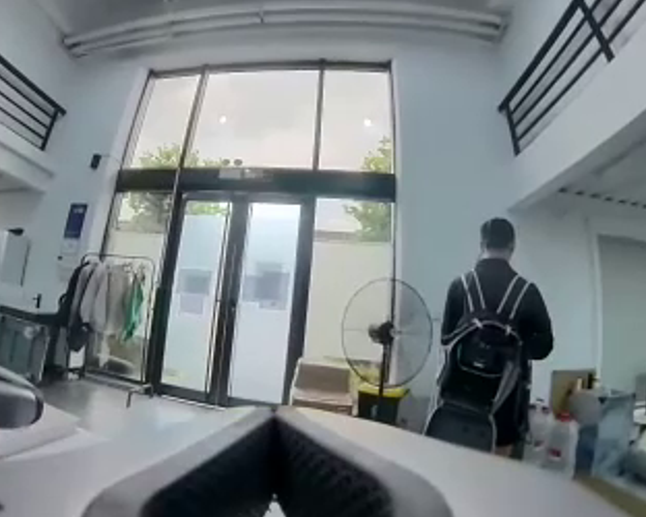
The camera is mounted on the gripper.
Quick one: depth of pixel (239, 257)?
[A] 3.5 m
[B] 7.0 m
[A]
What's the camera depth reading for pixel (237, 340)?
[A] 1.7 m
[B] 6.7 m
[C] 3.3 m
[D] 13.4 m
[C]
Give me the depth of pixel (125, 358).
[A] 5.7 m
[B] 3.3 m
[B]
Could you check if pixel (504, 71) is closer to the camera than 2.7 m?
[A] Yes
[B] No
[B]
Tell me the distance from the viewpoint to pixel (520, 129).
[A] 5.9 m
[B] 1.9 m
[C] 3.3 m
[C]
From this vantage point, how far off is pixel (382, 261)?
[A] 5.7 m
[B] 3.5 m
[B]
